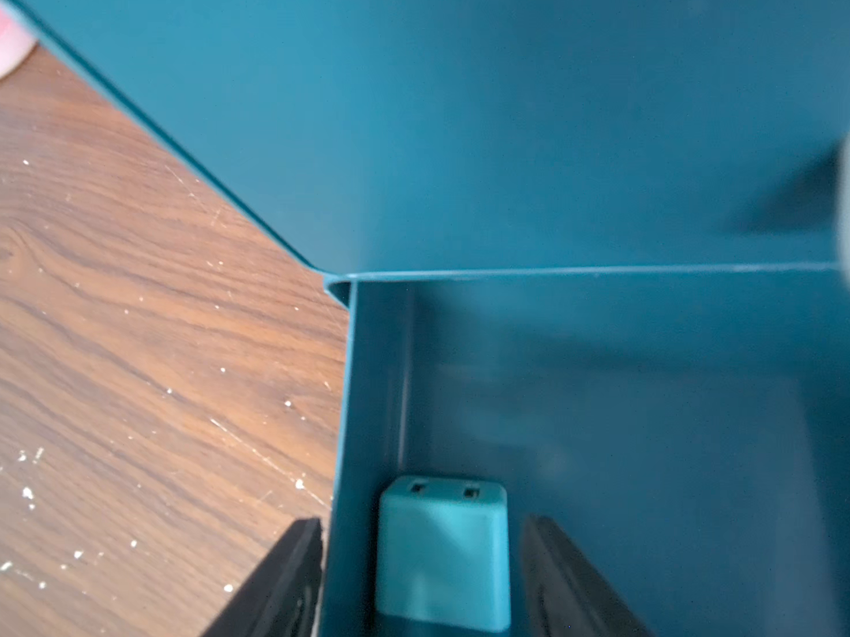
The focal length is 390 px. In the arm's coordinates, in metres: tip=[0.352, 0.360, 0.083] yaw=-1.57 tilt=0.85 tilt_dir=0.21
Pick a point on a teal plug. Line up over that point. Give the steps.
Teal plug: pixel (441, 563)
Going straight down, the gripper lands at: (435, 532)
Gap right in the image ≈ 0.001 m
Gap up in the image ≈ -0.008 m
Image right, in the arm's axes = (cos(yaw), sin(yaw)) = (cos(-1.57), sin(-1.57)) = (0.001, -1.000)
Image up, in the arm's axes = (-sin(yaw), cos(yaw)) = (1.000, 0.001)
Move = gap right * image right + gap up * image up = 0.001 * (0.001, -1.000) + (-0.008) * (1.000, 0.001) = (-0.008, -0.001) m
Target = tip + move = (0.352, 0.360) + (-0.008, -0.001) = (0.344, 0.359) m
Distance to move = sqrt((-0.008)^2 + (-0.001)^2) = 0.008 m
Lined up to begin with (within 0.02 m)? 0.008 < 0.02, so yes
